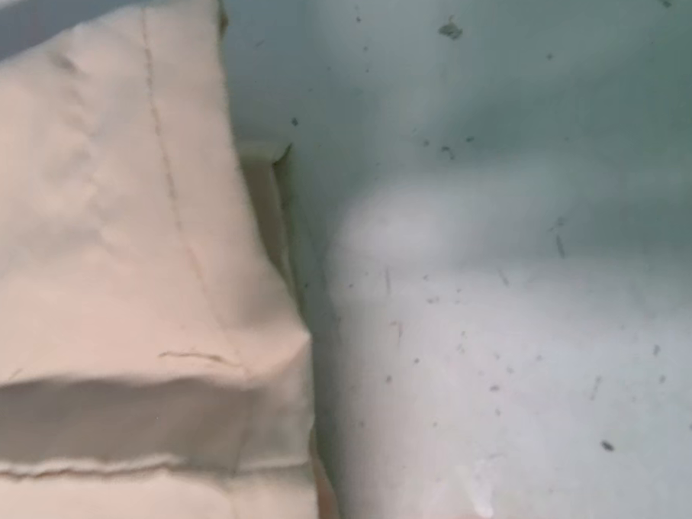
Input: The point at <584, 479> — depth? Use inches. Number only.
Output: 5.8
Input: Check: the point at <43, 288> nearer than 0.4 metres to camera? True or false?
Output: true
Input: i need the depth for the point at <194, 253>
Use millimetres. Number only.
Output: 140
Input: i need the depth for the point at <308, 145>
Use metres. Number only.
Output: 0.154
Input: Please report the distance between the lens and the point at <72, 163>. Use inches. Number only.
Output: 5.4
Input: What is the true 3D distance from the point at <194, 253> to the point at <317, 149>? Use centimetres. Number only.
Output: 4.6
